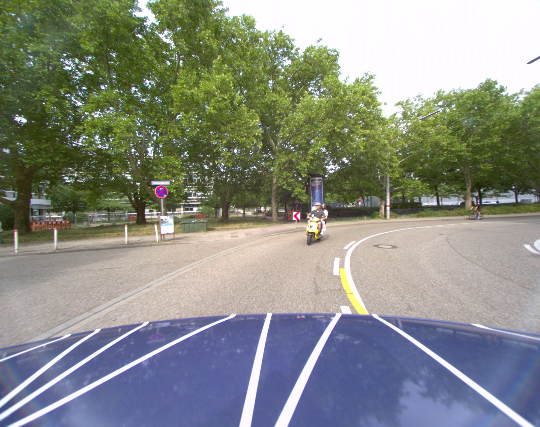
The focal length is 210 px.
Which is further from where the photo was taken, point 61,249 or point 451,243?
point 61,249

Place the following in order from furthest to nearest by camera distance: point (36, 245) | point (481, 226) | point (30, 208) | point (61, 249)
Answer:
point (30, 208) → point (481, 226) → point (36, 245) → point (61, 249)

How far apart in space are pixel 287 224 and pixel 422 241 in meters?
11.9

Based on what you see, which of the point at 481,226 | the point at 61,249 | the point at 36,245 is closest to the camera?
the point at 61,249

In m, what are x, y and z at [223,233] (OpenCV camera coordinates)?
(-3.09, 1.29, 13.58)

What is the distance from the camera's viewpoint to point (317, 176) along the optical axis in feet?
57.4

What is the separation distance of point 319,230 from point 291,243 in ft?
5.11

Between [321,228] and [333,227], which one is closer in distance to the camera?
[321,228]

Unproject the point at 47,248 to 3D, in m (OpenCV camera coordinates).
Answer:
(-11.11, 1.73, 10.29)

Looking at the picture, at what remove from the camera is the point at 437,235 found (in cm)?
1056

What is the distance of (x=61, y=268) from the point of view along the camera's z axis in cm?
644

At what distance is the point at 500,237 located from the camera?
949 centimetres

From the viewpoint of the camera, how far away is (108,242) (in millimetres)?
11534

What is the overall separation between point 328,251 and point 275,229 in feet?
22.3

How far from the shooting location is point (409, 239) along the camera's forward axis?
966 centimetres

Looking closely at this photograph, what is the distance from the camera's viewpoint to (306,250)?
7891 mm

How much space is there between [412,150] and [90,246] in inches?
1186

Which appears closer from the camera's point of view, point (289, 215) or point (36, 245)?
point (36, 245)

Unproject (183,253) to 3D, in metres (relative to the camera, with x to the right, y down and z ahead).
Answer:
(-3.35, 1.54, 8.00)

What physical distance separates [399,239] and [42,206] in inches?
2057

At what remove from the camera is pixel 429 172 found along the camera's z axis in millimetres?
29326

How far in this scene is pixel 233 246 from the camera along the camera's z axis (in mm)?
8938

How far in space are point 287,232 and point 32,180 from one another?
20.3 meters
